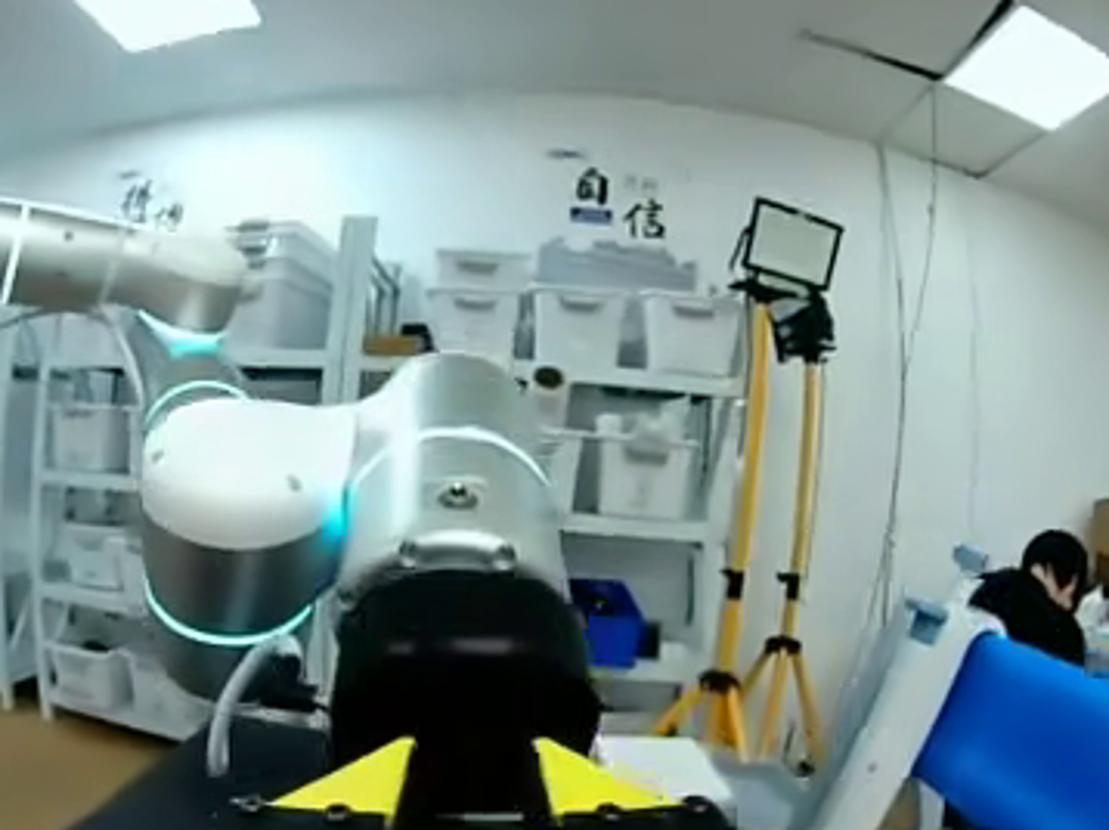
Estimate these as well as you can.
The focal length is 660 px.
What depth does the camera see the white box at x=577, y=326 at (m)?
Approximately 1.821 meters
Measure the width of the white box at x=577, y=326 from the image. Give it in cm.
Approximately 24.3 centimeters
